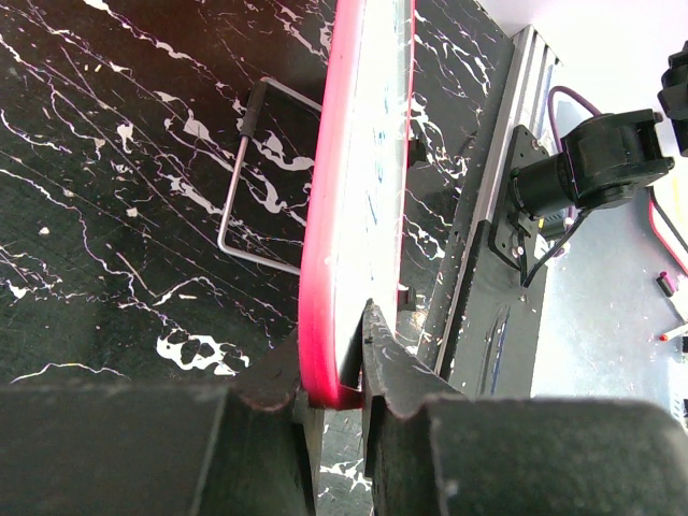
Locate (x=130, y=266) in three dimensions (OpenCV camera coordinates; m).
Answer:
(-0.135, 0.003, 0.263)

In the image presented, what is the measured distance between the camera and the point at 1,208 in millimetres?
232

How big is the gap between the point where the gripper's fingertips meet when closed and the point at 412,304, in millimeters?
242

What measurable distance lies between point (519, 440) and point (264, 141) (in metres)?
0.333

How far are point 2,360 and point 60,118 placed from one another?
0.481 ft

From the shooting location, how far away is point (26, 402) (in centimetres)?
3.4

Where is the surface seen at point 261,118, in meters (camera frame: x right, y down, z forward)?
(-0.068, -0.116, 0.339)

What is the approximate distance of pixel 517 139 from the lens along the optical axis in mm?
527

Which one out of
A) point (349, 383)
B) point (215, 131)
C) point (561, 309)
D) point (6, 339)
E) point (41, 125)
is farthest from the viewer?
point (561, 309)

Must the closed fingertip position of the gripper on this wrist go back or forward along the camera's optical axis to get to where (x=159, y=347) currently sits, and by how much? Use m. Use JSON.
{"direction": "forward", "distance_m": 0.113}

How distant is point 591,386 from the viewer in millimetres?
524

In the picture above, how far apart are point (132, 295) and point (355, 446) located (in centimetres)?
19.7

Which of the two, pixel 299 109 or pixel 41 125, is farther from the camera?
pixel 299 109

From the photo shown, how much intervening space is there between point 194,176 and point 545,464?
30.3 cm

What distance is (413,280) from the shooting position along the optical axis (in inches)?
15.57

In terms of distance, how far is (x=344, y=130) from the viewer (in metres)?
0.083

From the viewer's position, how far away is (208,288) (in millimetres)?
287

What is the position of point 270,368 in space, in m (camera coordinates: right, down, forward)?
(-0.016, 0.023, 0.089)

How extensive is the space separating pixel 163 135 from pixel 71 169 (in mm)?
63

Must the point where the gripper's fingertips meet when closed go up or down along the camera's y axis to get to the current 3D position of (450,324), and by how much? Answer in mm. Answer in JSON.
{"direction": "down", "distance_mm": 43}

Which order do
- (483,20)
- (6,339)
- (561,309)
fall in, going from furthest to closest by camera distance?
(483,20) → (561,309) → (6,339)

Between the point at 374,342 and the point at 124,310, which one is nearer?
the point at 374,342

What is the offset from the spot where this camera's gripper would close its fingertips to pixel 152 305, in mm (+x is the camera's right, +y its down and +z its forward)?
(-121, 9, 116)

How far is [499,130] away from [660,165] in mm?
196

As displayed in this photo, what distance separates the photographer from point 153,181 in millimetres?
281

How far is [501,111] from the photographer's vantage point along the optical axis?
554 mm

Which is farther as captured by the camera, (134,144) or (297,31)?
(297,31)
